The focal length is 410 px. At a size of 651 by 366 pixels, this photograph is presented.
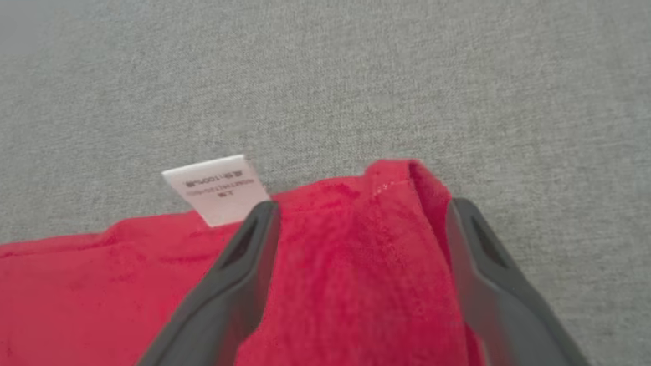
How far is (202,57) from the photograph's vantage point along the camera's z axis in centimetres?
20.4

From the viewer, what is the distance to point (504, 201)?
12.4 centimetres

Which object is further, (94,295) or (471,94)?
(94,295)

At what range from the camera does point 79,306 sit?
16.6cm

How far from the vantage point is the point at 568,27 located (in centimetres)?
13.7

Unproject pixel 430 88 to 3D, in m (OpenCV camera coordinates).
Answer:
(0.038, -0.035, 0.148)

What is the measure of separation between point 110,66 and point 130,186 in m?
0.085

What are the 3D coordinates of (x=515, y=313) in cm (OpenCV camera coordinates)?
(3.3, 2.3, 7.0)

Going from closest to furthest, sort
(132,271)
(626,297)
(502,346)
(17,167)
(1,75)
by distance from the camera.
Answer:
(502,346)
(626,297)
(132,271)
(17,167)
(1,75)

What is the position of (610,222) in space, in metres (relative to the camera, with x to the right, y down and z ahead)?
(0.081, 0.011, 0.111)

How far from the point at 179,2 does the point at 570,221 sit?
223 mm

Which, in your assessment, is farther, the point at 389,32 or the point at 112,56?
the point at 112,56

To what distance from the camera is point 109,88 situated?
0.733 feet

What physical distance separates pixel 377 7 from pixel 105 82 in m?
0.151

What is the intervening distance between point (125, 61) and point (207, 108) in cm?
7.4

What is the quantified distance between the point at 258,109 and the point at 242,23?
0.181 ft

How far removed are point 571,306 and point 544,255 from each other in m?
0.015

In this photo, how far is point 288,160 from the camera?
16.0cm

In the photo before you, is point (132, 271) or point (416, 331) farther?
point (132, 271)

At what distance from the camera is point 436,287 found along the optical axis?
0.381 feet

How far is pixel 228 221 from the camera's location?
0.152 meters

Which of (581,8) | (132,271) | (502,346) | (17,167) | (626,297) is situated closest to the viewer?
(502,346)

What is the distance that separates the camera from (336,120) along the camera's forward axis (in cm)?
15.8
